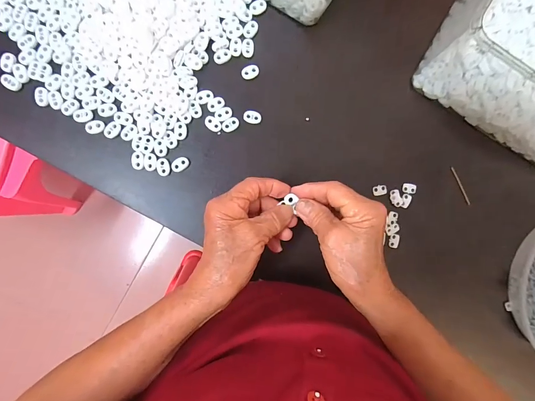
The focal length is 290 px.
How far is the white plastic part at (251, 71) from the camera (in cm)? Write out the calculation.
Edge pixels: (241, 72), (259, 72)
Real size ~ 2.3 cm
Size in pixels = 259 - 241 = 18 px
Distance from the camera = focal length * real size / size in pixels = 290 * 2.3 / 18 = 37.1 cm
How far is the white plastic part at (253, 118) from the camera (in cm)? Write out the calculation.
Edge pixels: (243, 117), (261, 117)
Real size ~ 2.4 cm
Size in pixels = 261 - 243 = 18 px
Distance from the camera = focal length * real size / size in pixels = 290 * 2.4 / 18 = 38.7 cm
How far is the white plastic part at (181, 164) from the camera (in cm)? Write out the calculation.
Edge pixels: (171, 164), (189, 164)
Real size ~ 2.3 cm
Size in pixels = 189 - 171 = 18 px
Distance from the camera = focal length * real size / size in pixels = 290 * 2.3 / 18 = 37.1 cm
